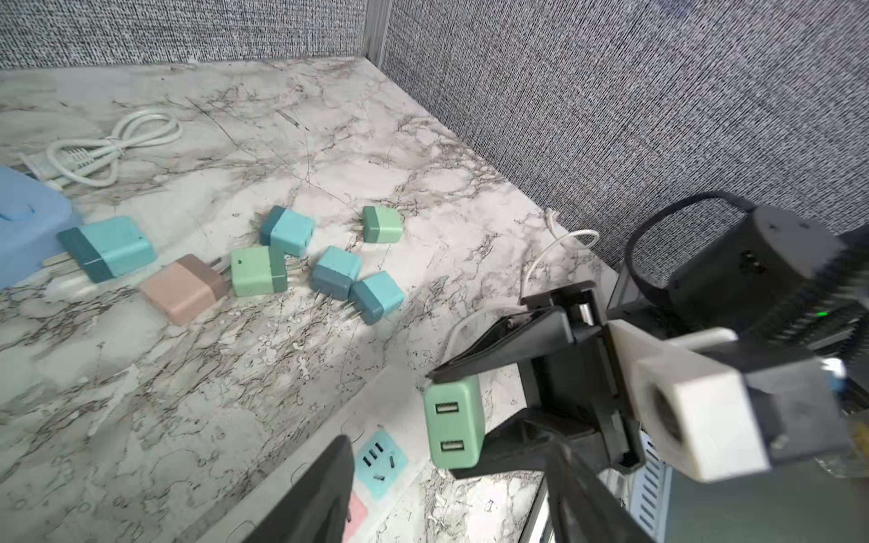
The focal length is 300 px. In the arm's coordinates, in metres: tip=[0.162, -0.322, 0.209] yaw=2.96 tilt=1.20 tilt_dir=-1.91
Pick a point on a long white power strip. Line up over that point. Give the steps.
Long white power strip: at (384, 408)
Going straight down, the gripper lands at: (347, 516)
Error right in the picture ≈ 0.012 m
Error up in the picture ≈ 0.067 m
Picture right, in the arm's axes = (cos(yaw), sin(yaw)) = (cos(2.96), sin(2.96)) = (-0.984, 0.181)
Picture up, in the arm's axes = (-sin(yaw), cos(yaw)) = (-0.181, -0.984)
Move = error right * picture right + error up * picture up = 0.012 * (-0.984, 0.181) + 0.067 * (-0.181, -0.984) = (-0.024, -0.064) m
Target = tip + move = (0.162, -0.322) + (-0.024, -0.064) = (0.138, -0.386) m
Length of the move = sqrt((-0.024)^2 + (-0.064)^2) = 0.068 m
Lined up already (within 0.02 m)? 0.068 >= 0.02, so no
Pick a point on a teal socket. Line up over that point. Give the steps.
Teal socket: at (451, 400)
Going straight down, the gripper lands at: (347, 516)
Error right in the picture ≈ 0.023 m
Error up in the picture ≈ 0.035 m
Picture right, in the arm's axes = (cos(yaw), sin(yaw)) = (cos(2.96), sin(2.96)) = (-0.984, 0.181)
Picture up, in the arm's axes = (-sin(yaw), cos(yaw)) = (-0.181, -0.984)
Move = error right * picture right + error up * picture up = 0.023 * (-0.984, 0.181) + 0.035 * (-0.181, -0.984) = (-0.029, -0.030) m
Target = tip + move = (0.162, -0.322) + (-0.029, -0.030) = (0.133, -0.352) m
Length of the move = sqrt((-0.029)^2 + (-0.030)^2) = 0.042 m
Lined up already (within 0.02 m)? 0.042 >= 0.02, so no
